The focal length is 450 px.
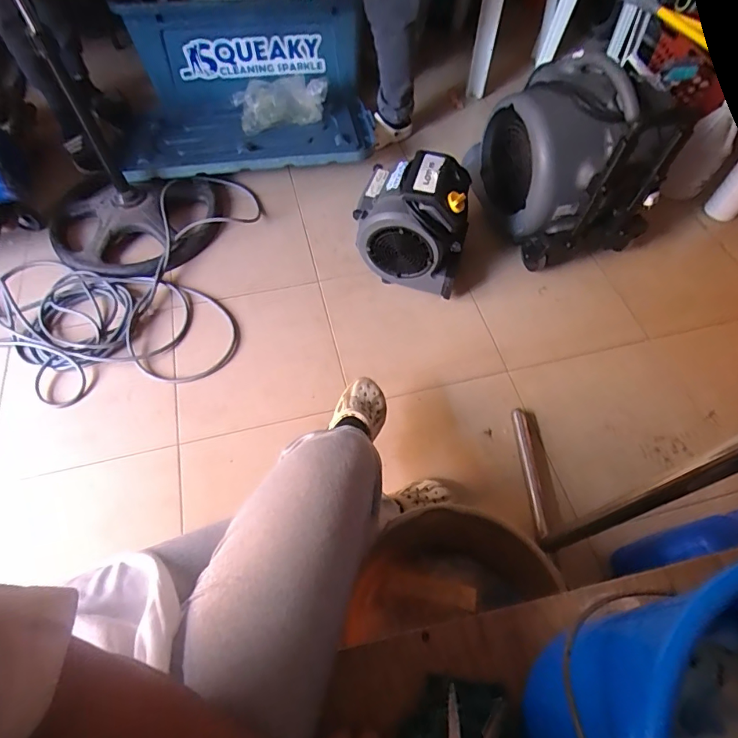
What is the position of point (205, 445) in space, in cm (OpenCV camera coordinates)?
(-37.7, 17.5, 103.9)

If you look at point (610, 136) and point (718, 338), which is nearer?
point (610, 136)

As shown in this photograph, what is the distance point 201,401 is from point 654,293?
3.987 feet

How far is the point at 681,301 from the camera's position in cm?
121.4

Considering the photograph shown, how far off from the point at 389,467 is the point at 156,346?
70.2 cm

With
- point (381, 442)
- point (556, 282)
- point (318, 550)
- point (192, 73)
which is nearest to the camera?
point (318, 550)

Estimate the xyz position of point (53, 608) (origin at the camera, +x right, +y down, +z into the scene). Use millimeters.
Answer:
(-160, 121, 229)

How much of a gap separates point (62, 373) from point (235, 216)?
0.633m

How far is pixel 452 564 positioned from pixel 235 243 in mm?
1047

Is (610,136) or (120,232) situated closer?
(610,136)

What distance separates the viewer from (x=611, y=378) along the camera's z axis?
112.7 cm

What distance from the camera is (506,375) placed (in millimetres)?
1127

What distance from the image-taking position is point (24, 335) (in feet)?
3.703

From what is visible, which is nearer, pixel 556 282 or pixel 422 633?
pixel 422 633

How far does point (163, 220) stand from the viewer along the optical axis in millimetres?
1335

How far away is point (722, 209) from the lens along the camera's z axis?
143.7cm

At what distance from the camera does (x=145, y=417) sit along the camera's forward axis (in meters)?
1.053

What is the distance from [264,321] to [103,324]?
1.389 ft

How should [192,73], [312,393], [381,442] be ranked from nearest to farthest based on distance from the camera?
1. [381,442]
2. [312,393]
3. [192,73]

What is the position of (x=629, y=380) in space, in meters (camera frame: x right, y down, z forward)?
(0.646, 0.030, 1.121)

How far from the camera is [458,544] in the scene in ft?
2.165

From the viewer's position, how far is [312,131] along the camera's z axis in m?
1.499

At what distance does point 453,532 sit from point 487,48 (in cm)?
173.1
